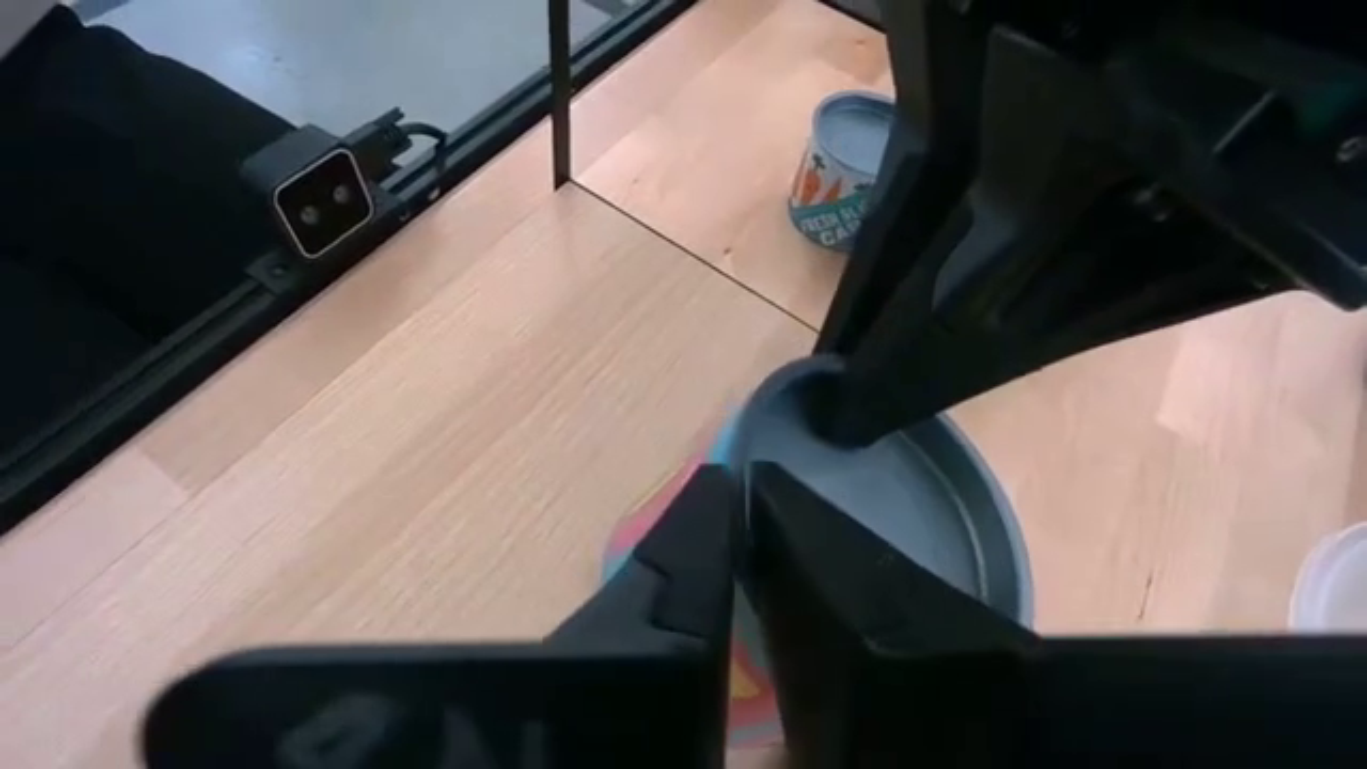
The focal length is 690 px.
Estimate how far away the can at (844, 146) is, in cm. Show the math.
True span ~ 8.3 cm
Endpoints: (813, 240), (863, 92)
Span in pixels = sqrt((863 - 813)**2 + (240 - 92)**2) = 156 px
Depth = focal length * true span / span in pixels = 690 * 8.3 / 156 = 36.7 cm
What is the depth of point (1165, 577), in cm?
31.0
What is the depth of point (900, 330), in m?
0.116
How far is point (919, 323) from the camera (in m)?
0.113
